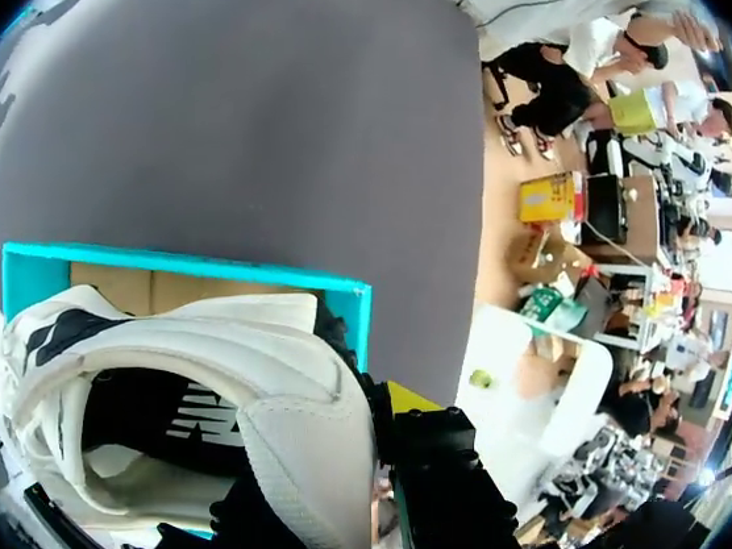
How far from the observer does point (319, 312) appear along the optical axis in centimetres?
12.5

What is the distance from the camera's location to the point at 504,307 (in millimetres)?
1445

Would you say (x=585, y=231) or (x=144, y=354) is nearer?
(x=144, y=354)

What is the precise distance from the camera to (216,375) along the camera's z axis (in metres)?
0.063

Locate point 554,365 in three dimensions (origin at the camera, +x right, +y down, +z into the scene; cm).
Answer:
(151.7, 72.6, 177.5)

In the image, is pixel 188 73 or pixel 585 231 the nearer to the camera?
pixel 188 73

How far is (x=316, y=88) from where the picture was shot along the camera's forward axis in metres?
0.311

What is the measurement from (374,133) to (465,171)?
157 mm

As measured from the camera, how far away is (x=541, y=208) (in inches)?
51.58

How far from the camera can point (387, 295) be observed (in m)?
0.363

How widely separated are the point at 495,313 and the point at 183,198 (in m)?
0.955

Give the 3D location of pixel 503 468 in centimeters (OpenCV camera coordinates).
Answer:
(115.3, 161.5, 170.2)

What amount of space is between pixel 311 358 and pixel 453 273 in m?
0.352

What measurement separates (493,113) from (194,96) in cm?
166.5

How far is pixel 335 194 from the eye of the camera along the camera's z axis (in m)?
0.330

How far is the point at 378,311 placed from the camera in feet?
1.181

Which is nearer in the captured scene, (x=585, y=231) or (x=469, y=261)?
(x=469, y=261)

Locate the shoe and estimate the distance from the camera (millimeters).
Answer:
(183, 348), 65 millimeters
